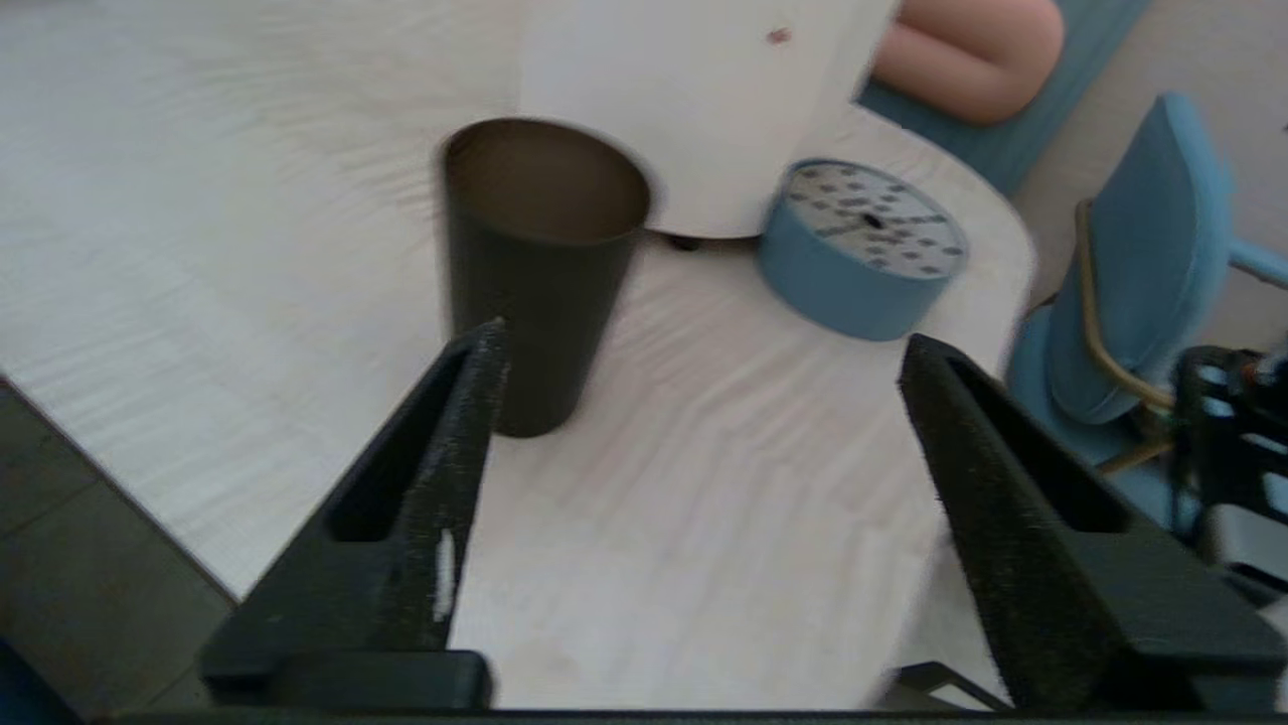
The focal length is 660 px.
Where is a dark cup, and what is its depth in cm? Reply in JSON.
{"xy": [547, 192], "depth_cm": 26.1}
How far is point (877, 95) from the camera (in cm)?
125.1
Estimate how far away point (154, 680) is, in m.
0.845
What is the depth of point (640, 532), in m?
0.277
